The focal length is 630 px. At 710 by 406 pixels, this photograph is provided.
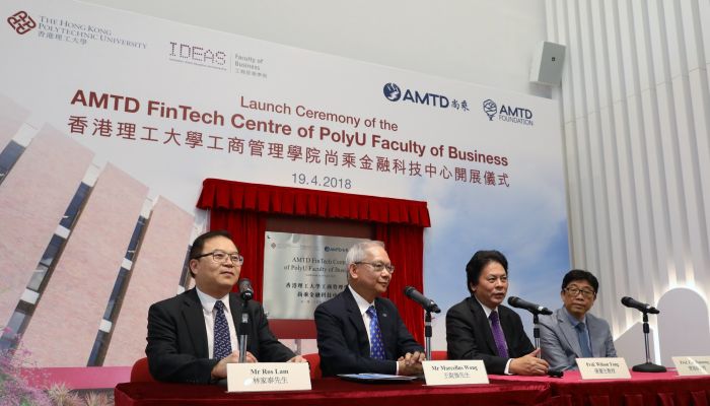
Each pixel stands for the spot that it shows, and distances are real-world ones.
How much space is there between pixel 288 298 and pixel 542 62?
3.70 metres

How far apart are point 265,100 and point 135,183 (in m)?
1.15

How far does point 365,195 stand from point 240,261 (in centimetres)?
244

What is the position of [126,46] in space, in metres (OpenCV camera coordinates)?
(-1.57, -1.07, 4.30)

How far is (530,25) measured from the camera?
670 cm

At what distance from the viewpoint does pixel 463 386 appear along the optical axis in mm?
1973

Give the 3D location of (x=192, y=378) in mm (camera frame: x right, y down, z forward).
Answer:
(-550, 591, 2117)

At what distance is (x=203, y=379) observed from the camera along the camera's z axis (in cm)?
209

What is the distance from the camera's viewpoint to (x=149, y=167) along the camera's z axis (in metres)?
4.23

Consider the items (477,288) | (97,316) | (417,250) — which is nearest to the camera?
(477,288)

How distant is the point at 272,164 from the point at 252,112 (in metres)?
0.42

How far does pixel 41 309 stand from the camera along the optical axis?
3.71 meters

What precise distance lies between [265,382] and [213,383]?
38 cm

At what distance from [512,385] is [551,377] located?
0.50 metres

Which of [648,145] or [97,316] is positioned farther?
[648,145]

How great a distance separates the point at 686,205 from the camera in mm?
5133

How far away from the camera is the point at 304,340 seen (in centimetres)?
460

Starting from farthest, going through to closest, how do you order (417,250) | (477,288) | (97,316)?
(417,250), (97,316), (477,288)

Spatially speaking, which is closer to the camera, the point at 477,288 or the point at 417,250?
the point at 477,288

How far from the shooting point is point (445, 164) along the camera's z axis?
5.36 m

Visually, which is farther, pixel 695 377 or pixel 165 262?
pixel 165 262

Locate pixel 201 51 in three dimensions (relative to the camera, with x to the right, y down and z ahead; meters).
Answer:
(-1.12, -1.10, 4.55)

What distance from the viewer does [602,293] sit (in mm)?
5887
